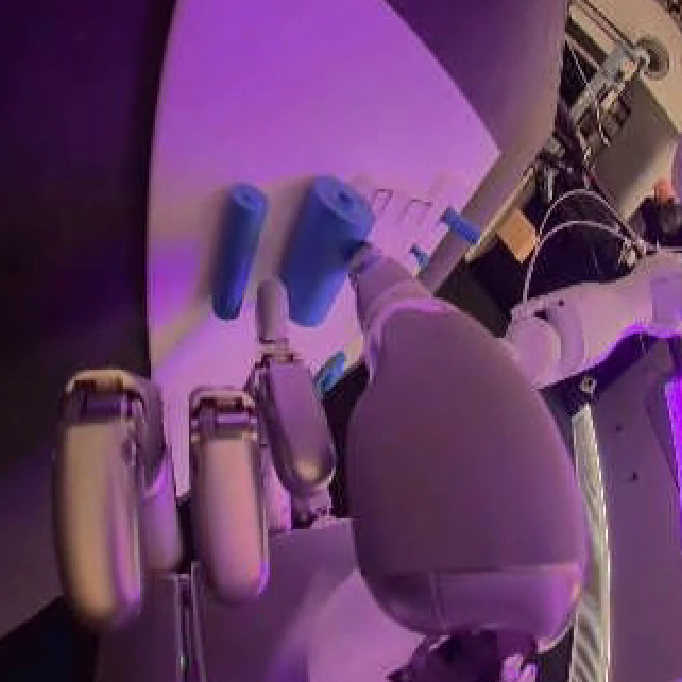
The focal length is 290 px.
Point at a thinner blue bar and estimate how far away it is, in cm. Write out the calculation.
Position in the image: (239, 245)
Edges: (220, 317), (250, 186)
Span in the image = sqrt((250 - 220)^2 + (317 - 186)^2) = 134 px
True span ≈ 4.7 cm
Distance from the camera = focal length * true span / span in the image = 290 * 4.7 / 134 = 10.2 cm
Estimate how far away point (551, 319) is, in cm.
36.1
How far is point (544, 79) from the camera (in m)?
0.23
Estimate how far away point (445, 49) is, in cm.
11.2
